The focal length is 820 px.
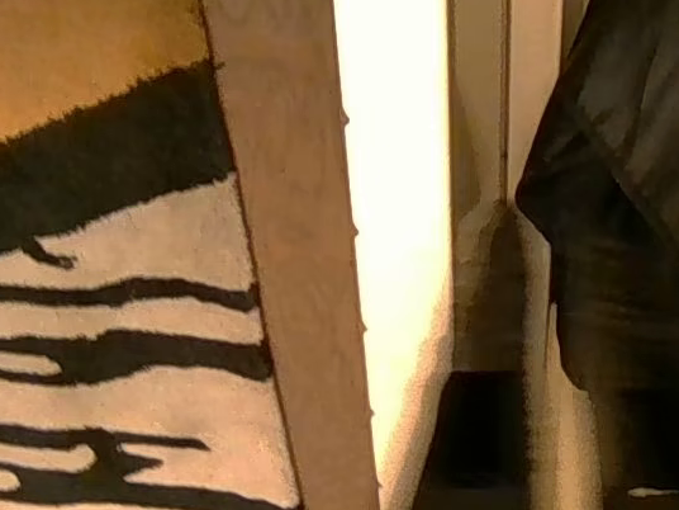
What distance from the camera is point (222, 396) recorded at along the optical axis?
0.753 m

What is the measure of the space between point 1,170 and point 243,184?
20.3 centimetres

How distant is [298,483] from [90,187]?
1.075ft

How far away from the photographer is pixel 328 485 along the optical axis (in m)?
0.775

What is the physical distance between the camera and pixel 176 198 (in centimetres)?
66.2

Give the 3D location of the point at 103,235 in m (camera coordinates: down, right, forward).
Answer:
(-0.015, -0.187, 0.702)

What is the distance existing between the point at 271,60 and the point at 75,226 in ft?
0.769

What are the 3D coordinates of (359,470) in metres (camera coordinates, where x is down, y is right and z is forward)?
(0.200, 0.020, 0.763)

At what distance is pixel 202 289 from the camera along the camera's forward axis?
2.293ft

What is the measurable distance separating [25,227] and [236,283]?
18.2 centimetres

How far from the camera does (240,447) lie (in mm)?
781

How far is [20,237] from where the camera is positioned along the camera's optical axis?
73.1 cm

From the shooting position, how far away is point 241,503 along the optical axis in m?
0.816

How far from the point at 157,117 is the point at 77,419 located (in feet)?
1.113

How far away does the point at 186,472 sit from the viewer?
0.816 metres

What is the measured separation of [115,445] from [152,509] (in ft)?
0.277

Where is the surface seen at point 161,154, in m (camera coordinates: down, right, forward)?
(-0.075, -0.130, 0.646)

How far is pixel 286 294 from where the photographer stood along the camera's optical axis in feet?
2.233
